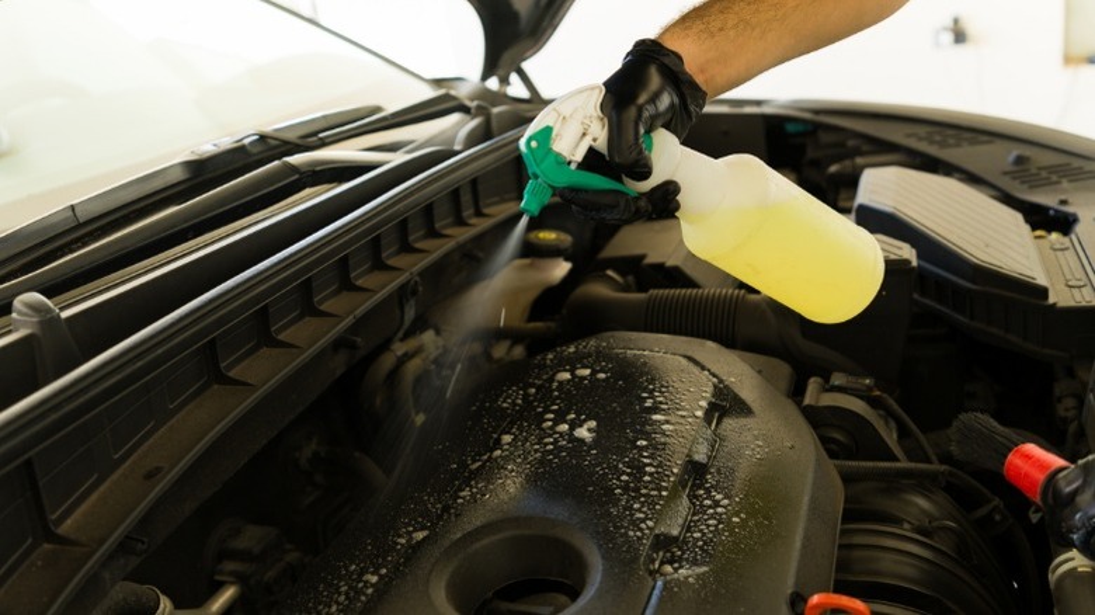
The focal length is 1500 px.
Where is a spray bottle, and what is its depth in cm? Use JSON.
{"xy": [719, 211], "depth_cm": 109.8}
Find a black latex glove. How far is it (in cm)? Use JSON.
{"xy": [632, 118], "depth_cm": 102.3}
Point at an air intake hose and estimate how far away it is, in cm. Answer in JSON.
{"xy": [698, 319], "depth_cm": 129.1}
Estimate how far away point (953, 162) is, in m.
1.608
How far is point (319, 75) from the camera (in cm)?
143.6
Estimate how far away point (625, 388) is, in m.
1.114
